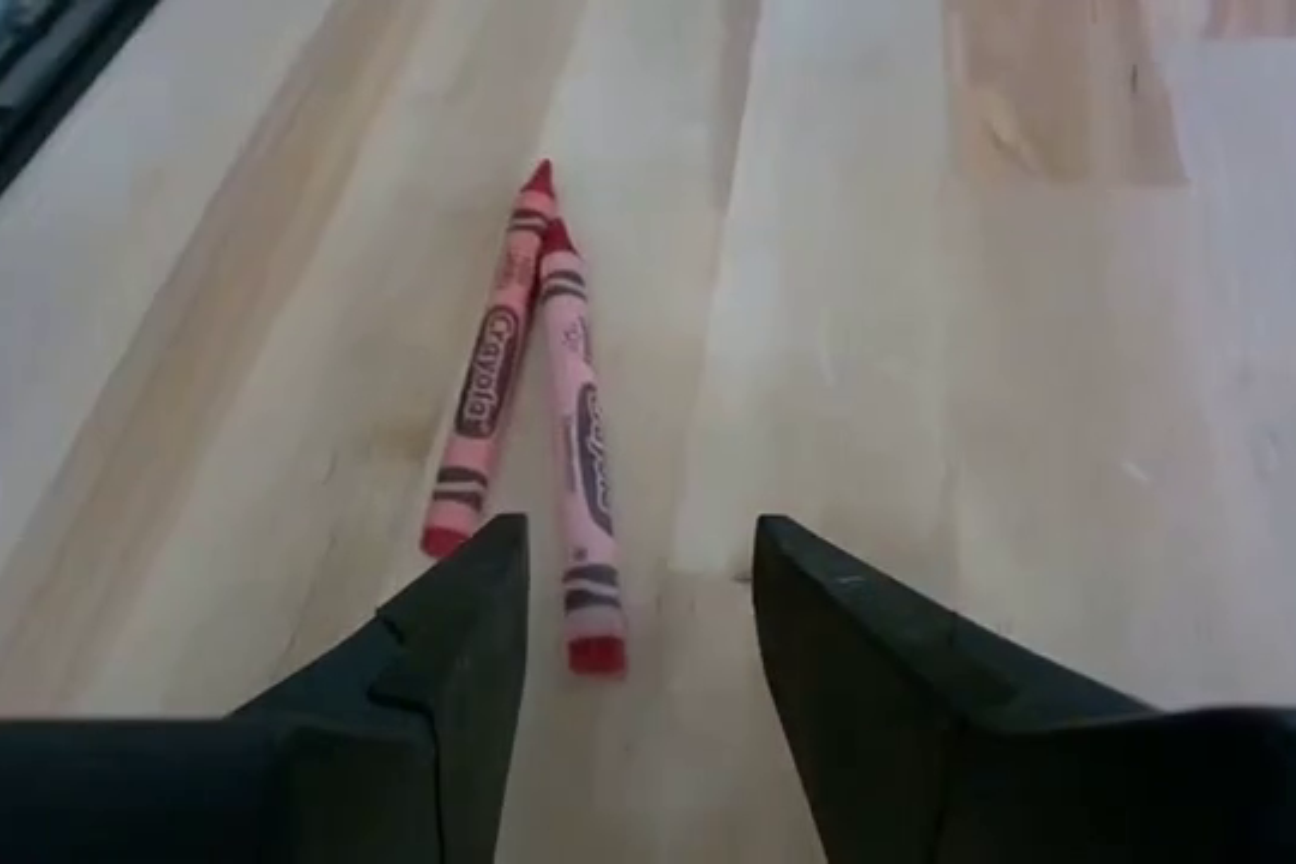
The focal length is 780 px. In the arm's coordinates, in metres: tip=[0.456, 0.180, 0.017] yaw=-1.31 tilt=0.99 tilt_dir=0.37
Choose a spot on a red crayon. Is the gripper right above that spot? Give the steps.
Red crayon: at (591, 579)
Where the gripper would land: (664, 601)
Offset right in the image ≈ -0.011 m
Offset up in the image ≈ 0.002 m
Image right, in the arm's axes = (cos(yaw), sin(yaw)) = (cos(-1.31), sin(-1.31)) = (0.258, -0.966)
Image up, in the arm's axes = (-sin(yaw), cos(yaw)) = (0.966, 0.258)
Move = offset right * image right + offset up * image up = -0.011 * (0.258, -0.966) + 0.002 * (0.966, 0.258) = (-0.001, 0.011) m
New position = tip + move = (0.456, 0.180) + (-0.001, 0.011) = (0.455, 0.191) m
Length of the move = sqrt((-0.001)^2 + 0.011^2) = 0.011 m
Lined up (within 0.02 m)? 0.011 < 0.02, so yes
